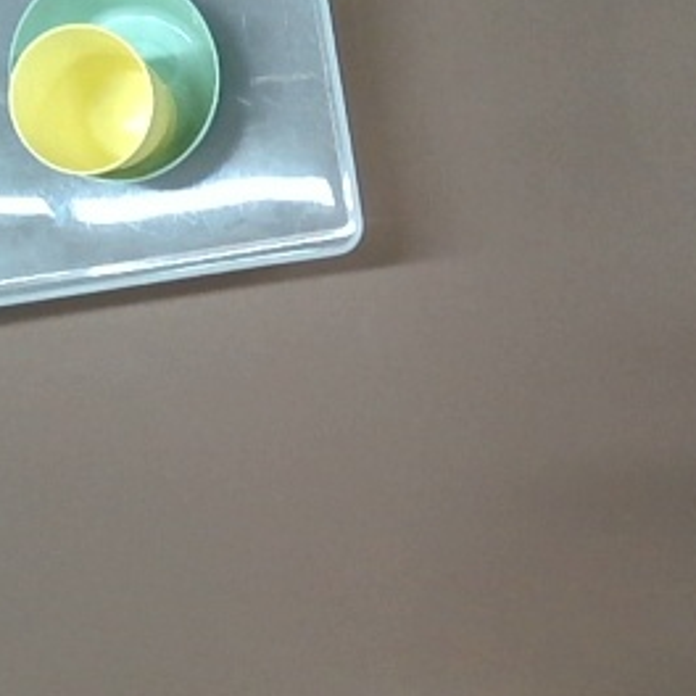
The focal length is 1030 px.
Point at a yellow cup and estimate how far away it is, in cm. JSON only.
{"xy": [90, 109], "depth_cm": 56.4}
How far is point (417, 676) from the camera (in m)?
0.670
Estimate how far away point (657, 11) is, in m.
0.605
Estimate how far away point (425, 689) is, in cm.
67.1
